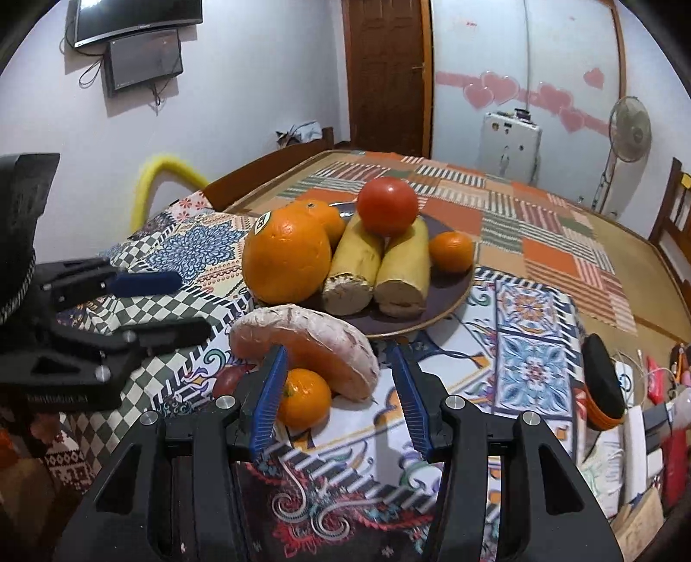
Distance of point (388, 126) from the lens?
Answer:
2.32 m
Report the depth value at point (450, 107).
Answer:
1.49 m
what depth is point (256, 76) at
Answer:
1.32 m
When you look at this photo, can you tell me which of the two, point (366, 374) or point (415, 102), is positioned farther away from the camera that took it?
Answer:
Point (415, 102)
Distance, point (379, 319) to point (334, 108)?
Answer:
2.82 m
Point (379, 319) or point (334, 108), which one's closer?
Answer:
Point (379, 319)
